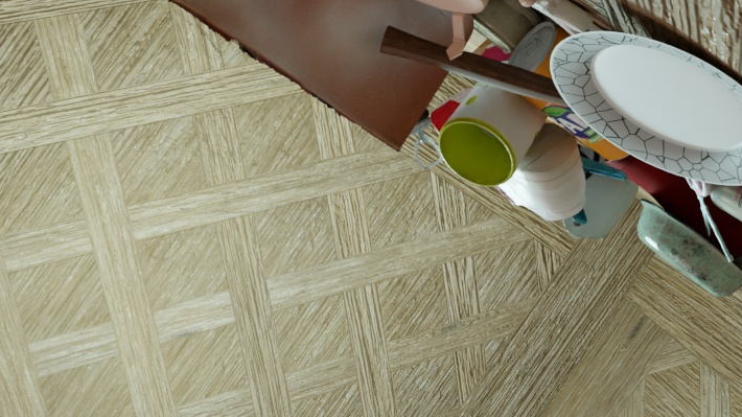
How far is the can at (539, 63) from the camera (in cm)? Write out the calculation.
Endpoints: (541, 22), (611, 160)
True size ≈ 15.0 cm
Size in the image = sqrt((611 - 541)^2 + (160 - 22)^2) = 155 px
Focal length ≈ 960 px
Depth = focal length * true size / size in the image = 960 * 15.0 / 155 = 92.9 cm
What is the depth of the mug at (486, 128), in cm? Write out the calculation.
Endpoints: (514, 93), (460, 177)
True size ≈ 9.9 cm
Size in the image = sqrt((514 - 460)^2 + (177 - 93)^2) = 100 px
Depth = focal length * true size / size in the image = 960 * 9.9 / 100 = 95.0 cm
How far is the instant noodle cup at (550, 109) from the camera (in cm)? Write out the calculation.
Endpoints: (489, 45), (593, 143)
True size ≈ 16.2 cm
Size in the image = sqrt((593 - 489)^2 + (143 - 45)^2) = 143 px
Depth = focal length * true size / size in the image = 960 * 16.2 / 143 = 108.8 cm
